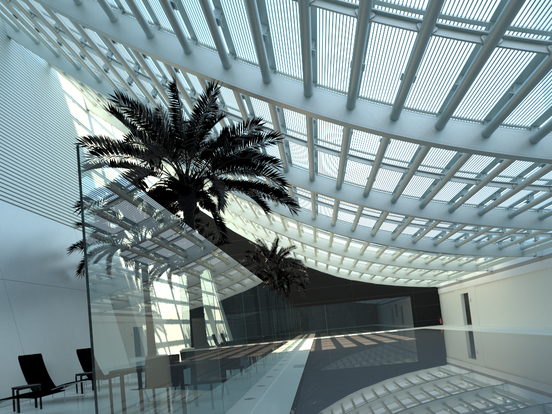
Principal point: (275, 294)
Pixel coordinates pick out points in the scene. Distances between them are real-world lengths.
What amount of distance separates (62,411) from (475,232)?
16.1 metres

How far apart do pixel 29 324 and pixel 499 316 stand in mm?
24164

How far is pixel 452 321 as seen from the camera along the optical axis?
1451 inches

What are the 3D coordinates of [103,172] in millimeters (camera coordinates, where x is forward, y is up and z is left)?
(3694, 961, 1358)

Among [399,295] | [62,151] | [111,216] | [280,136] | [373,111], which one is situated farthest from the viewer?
[399,295]

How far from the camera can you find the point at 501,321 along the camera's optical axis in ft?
88.1

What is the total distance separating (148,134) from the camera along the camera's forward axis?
30.3 feet

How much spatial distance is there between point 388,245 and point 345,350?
5.53 meters

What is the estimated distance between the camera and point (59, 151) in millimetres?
18668

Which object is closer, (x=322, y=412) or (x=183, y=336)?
(x=183, y=336)

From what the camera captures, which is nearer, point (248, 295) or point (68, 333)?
point (248, 295)

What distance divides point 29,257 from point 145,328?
11736 mm

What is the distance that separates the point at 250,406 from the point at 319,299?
33.4 m

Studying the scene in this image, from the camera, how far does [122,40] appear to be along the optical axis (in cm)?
1062

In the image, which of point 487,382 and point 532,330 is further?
point 532,330

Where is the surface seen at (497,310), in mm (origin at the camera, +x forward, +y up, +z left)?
(27230, -945, -12852)

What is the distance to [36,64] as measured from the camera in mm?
19364

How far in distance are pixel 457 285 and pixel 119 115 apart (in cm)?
2911

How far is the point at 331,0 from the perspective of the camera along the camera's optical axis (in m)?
7.17

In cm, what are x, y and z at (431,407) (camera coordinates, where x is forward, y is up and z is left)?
(623, -150, -206)

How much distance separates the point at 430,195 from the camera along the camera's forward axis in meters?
14.3

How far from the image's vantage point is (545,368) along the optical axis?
877 centimetres

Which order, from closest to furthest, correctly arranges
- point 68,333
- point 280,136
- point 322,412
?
point 322,412, point 280,136, point 68,333
